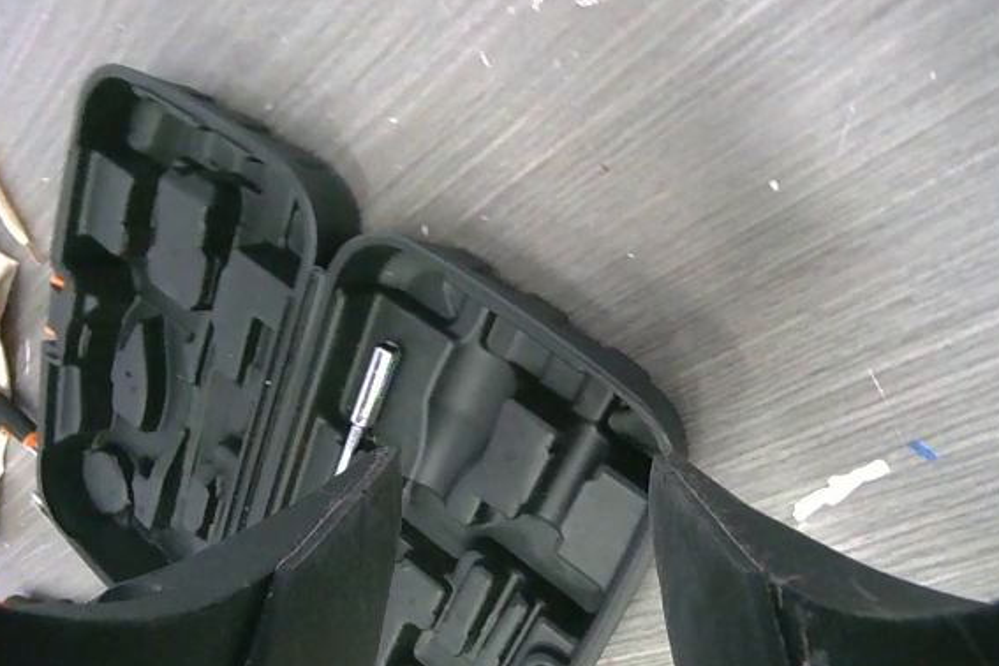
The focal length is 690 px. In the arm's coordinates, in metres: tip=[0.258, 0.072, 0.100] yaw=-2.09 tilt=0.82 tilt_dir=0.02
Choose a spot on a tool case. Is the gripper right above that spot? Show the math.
Tool case: pixel (222, 309)
Where the gripper would land: (646, 399)
Error right in the image ≈ -0.174 m
Error up in the image ≈ 0.023 m
Image right, in the arm's axes = (cos(yaw), sin(yaw)) = (cos(-2.09), sin(-2.09)) = (-0.496, -0.868)
Image up, in the arm's axes = (-sin(yaw), cos(yaw)) = (0.868, -0.496)
Move = error right × image right + error up × image up = -0.174 × (-0.496, -0.868) + 0.023 × (0.868, -0.496) = (0.106, 0.140) m
New position = tip + move = (0.258, 0.072) + (0.106, 0.140) = (0.364, 0.212) m
Length of the move = √(0.106² + 0.140²) = 0.176 m
Lined up (within 0.02 m)? 0.176 ≥ 0.02, so no
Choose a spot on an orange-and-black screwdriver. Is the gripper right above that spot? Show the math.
Orange-and-black screwdriver: pixel (7, 427)
Where the gripper would land: (646, 399)
Error right in the image ≈ -0.395 m
Error up in the image ≈ -0.057 m
Image right, in the arm's axes = (cos(yaw), sin(yaw)) = (cos(-2.09), sin(-2.09)) = (-0.496, -0.868)
Image up, in the arm's axes = (-sin(yaw), cos(yaw)) = (0.868, -0.496)
Move = error right × image right + error up × image up = -0.395 × (-0.496, -0.868) + (-0.057) × (0.868, -0.496) = (0.146, 0.371) m
New position = tip + move = (0.258, 0.072) + (0.146, 0.371) = (0.404, 0.443) m
Length of the move = √(0.146² + 0.371²) = 0.399 m
Lined up (within 0.02 m)? 0.399 ≥ 0.02, so no
